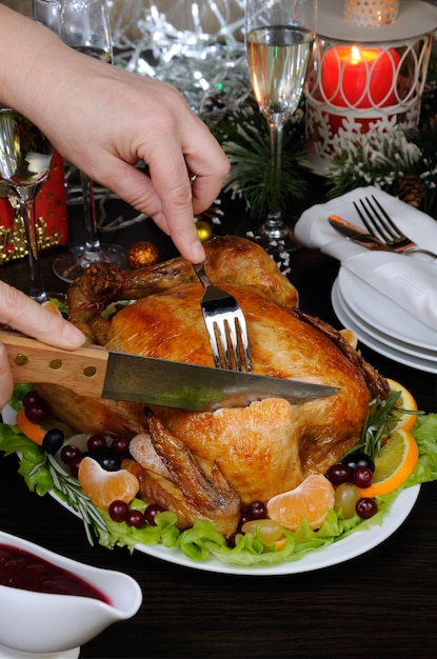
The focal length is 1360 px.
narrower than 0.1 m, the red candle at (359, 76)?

Yes

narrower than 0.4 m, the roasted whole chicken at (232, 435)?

Yes

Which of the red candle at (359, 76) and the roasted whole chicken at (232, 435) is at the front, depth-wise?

The roasted whole chicken

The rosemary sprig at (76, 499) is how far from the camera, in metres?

0.860 m

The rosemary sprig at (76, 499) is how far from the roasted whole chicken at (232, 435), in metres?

0.107 m

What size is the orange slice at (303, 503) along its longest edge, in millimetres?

43 mm

